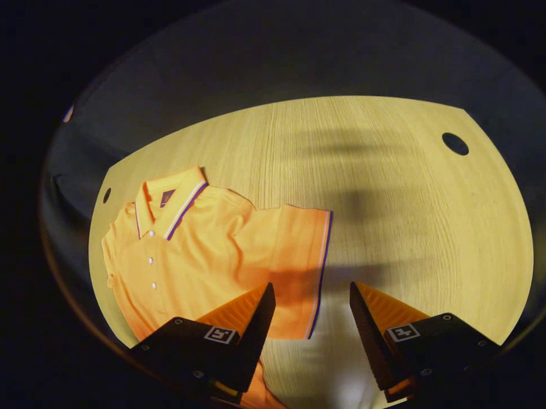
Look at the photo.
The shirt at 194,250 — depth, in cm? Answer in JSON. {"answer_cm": 19.8}
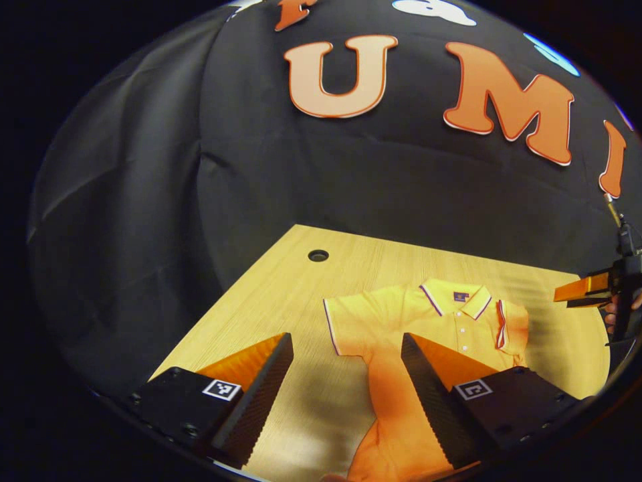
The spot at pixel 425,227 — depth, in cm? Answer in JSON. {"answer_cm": 56.8}
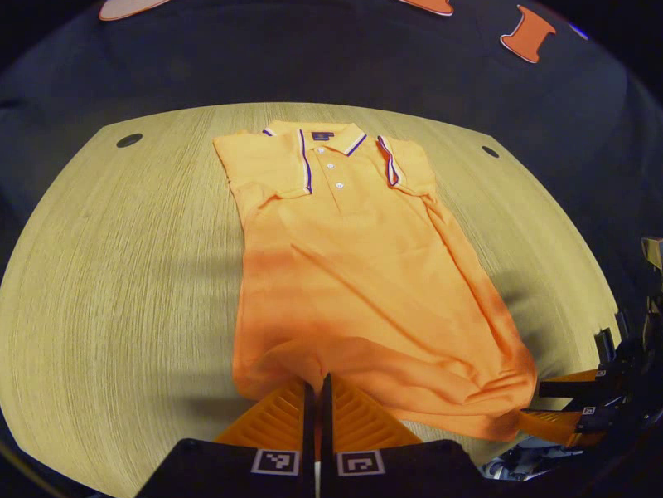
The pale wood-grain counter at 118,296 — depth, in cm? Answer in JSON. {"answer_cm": 19.6}
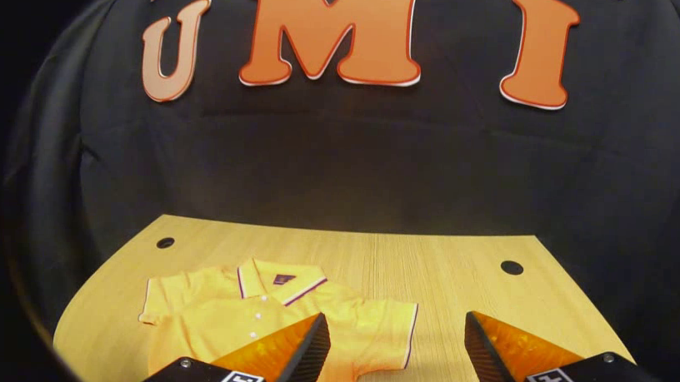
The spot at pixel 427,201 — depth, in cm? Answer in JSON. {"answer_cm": 55.2}
